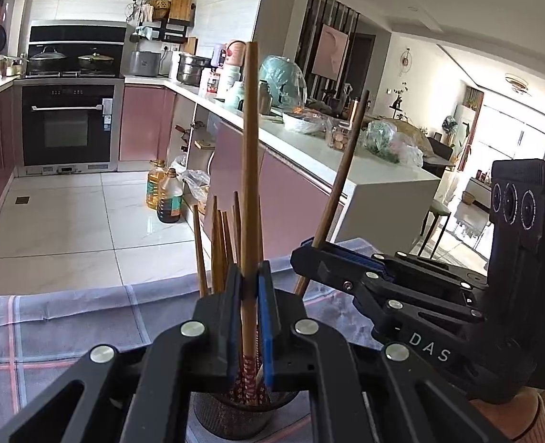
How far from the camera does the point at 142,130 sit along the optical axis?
2.114m

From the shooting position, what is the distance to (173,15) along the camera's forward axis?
81.88 inches

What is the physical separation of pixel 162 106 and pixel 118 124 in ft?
1.272

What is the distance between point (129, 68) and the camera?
1926 mm

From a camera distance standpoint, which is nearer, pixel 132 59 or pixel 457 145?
pixel 132 59

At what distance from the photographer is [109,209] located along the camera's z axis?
1.727 meters

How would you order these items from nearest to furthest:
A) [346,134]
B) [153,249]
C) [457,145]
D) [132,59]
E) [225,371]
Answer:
1. [225,371]
2. [346,134]
3. [153,249]
4. [132,59]
5. [457,145]

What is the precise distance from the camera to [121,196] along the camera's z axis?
6.214 feet

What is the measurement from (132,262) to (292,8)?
184.5cm

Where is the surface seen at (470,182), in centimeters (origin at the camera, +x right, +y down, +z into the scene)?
(324.4, -54.9, 395.5)

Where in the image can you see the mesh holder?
(240, 417)

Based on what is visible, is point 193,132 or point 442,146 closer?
point 193,132

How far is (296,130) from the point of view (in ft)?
3.647

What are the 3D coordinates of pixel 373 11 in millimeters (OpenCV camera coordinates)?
(1558, -2992, 3299)

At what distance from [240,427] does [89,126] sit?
7.544ft

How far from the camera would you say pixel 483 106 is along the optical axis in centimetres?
522.9

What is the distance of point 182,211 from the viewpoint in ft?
6.101

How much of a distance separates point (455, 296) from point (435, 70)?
6243 millimetres
